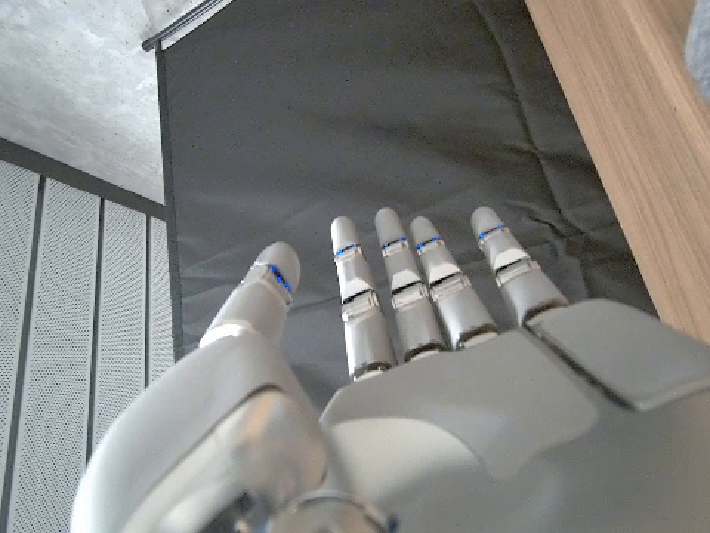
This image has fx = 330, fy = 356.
Pixel x=210, y=289 and pixel x=170, y=132: which one is nearer to the camera?
Pixel x=210, y=289 is in front.
What's the distance to pixel x=224, y=169 from the camera position?
Depth: 29.1 inches.
Based on this photo, what's the distance between pixel x=48, y=19 and pixel x=170, y=132?
Looks like 15.9 inches.
So how far away from us is pixel x=95, y=416 in this picture?
45.7 inches.
Estimate how far pixel x=380, y=203 lies from pixel x=210, y=289 in the physical scene.
Roughly 16.0 inches in a straight line.
From this vantage point, how far off is pixel x=380, y=203?
It's roughly 21.3 inches from the lens.
Which is the more distant of pixel x=3, y=259 and pixel x=48, y=19?
I'd go with pixel x=3, y=259.
Measure how far pixel x=95, y=416 and pixel x=3, y=259 are from each other.
Just about 21.4 inches.
